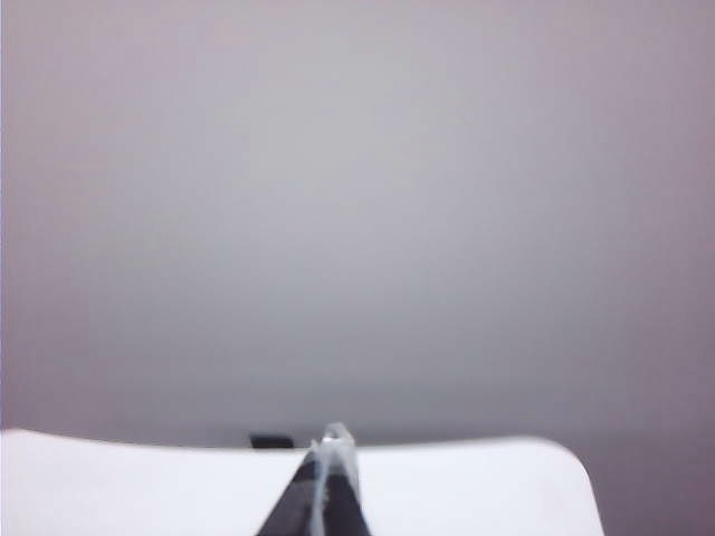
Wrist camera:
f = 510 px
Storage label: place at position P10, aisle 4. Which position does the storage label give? The label gives position P10.
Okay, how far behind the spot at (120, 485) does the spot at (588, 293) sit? Roughly 21.8 cm farther from the camera.
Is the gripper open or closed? The gripper appears to be closed.
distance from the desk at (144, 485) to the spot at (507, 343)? About 54.7 cm apart.
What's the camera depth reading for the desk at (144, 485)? Estimated at 52.8 cm.
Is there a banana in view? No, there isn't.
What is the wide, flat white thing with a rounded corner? It looks like a tabletop.
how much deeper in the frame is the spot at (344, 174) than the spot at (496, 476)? The spot at (344, 174) is farther by 29.6 cm.
